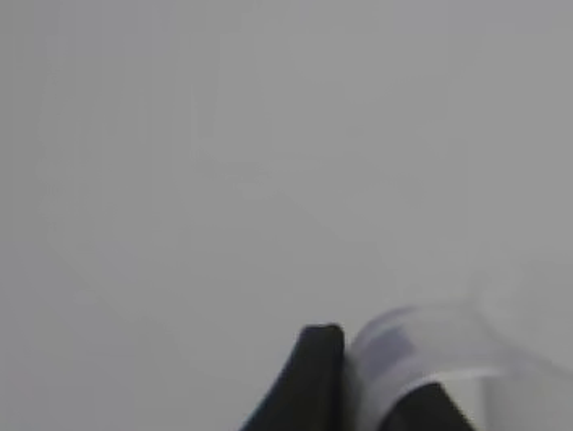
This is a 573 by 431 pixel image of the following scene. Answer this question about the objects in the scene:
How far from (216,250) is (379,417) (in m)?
0.352

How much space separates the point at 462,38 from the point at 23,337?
0.277 m

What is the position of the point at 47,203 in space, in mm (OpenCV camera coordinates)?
(-120, -6, 437)

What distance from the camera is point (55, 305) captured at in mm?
440

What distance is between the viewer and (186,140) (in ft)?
1.440

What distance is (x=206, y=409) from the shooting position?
1.477ft

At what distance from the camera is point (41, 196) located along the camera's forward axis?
1.431 feet

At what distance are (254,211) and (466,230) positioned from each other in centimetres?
11.6

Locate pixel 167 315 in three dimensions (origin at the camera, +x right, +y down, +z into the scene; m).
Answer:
(-0.061, 0.052, 0.445)

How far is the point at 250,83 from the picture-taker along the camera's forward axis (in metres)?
0.439

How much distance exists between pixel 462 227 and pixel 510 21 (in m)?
0.116

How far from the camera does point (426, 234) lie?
450 millimetres

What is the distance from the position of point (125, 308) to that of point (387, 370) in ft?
1.160

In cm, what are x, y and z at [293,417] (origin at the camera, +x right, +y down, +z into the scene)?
(0.1, 2.2, 9.3)

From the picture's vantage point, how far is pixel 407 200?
0.449 m

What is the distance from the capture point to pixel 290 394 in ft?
0.322

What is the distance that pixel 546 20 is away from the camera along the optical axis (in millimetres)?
451

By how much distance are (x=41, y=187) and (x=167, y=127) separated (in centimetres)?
7.0
